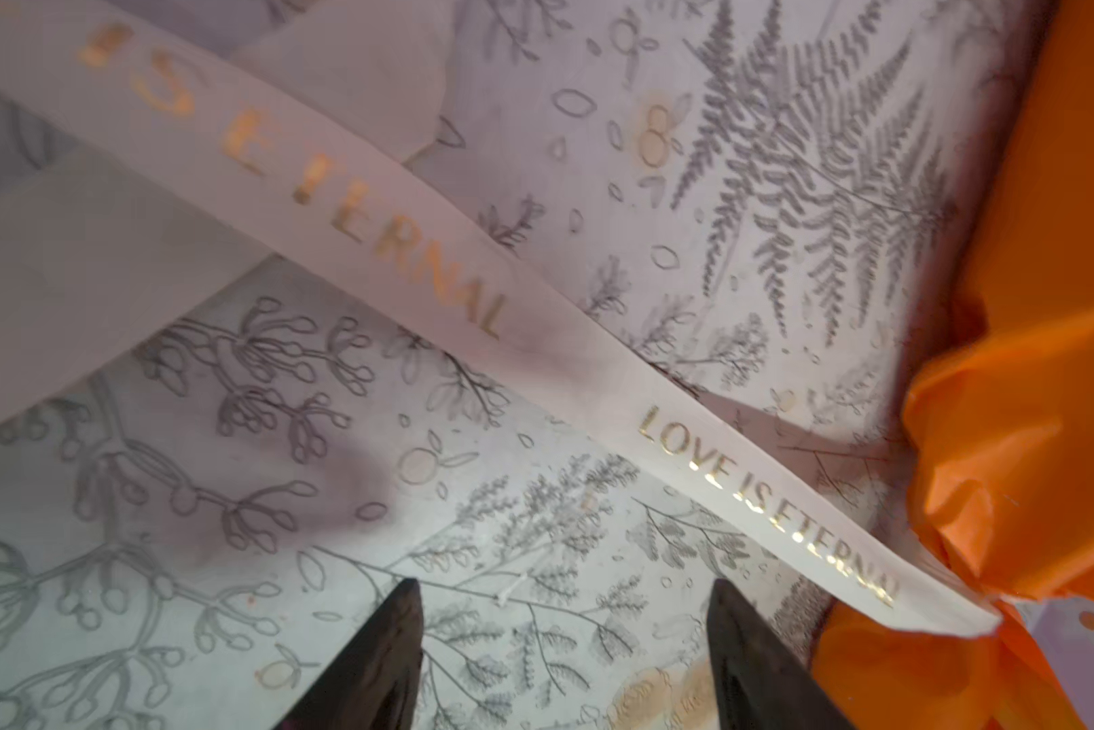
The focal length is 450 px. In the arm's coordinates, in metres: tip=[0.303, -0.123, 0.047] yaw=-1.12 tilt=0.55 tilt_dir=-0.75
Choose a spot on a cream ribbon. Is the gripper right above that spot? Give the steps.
Cream ribbon: at (330, 190)
Going straight down, the gripper lands at: (498, 512)
Error right in the image ≈ -0.032 m
Error up in the image ≈ 0.077 m
Image right, in the arm's axes = (cos(yaw), sin(yaw)) = (cos(-1.12), sin(-1.12)) = (0.436, -0.900)
Image up, in the arm's axes = (-sin(yaw), cos(yaw)) = (0.900, 0.436)
Move = error right · image right + error up · image up = -0.032 · (0.436, -0.900) + 0.077 · (0.900, 0.436) = (0.055, 0.062) m
Goal = tip + move = (0.303, -0.123) + (0.055, 0.062) = (0.358, -0.061) m
Distance to move = √(0.055² + 0.062²) = 0.083 m
Lined up (within 0.02 m)? 0.083 ≥ 0.02, so no
